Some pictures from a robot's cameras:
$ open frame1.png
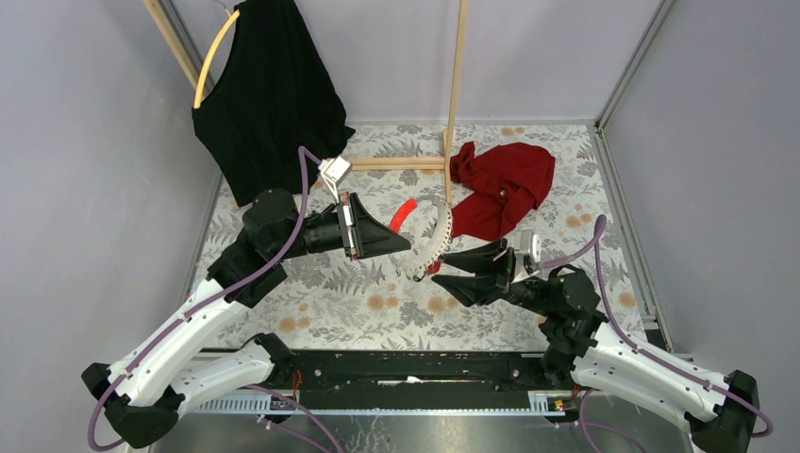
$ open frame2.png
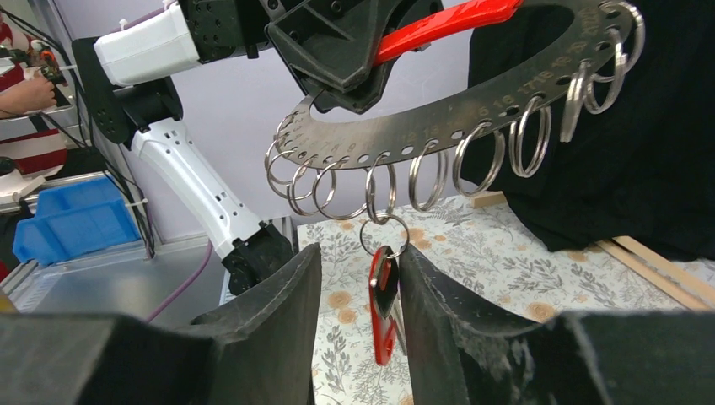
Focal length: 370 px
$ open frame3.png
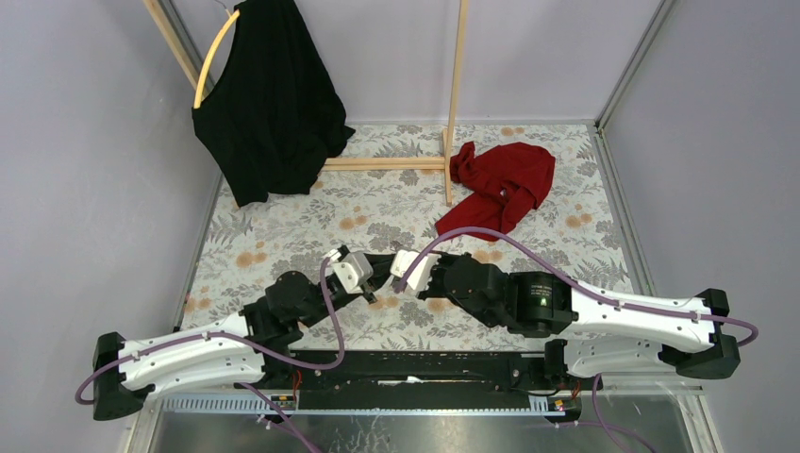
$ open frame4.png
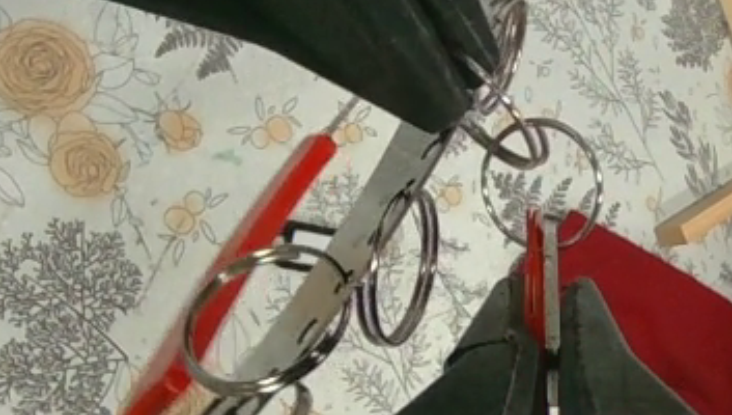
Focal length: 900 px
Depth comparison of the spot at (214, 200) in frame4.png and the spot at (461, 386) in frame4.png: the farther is the spot at (214, 200) in frame4.png.
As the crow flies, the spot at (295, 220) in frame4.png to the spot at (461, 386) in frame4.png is 12.2 inches.
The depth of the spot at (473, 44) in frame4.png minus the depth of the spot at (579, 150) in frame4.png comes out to -14.8 inches.
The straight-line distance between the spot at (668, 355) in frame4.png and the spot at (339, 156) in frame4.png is 8.7 inches.
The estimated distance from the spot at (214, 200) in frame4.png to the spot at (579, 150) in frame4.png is 8.2 inches.
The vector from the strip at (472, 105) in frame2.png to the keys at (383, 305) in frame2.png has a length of 3.0 inches.
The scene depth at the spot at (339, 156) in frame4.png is 17.1 inches.
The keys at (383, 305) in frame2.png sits 5.3 inches from the camera.
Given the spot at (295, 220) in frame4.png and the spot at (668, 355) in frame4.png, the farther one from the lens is the spot at (668, 355) in frame4.png.
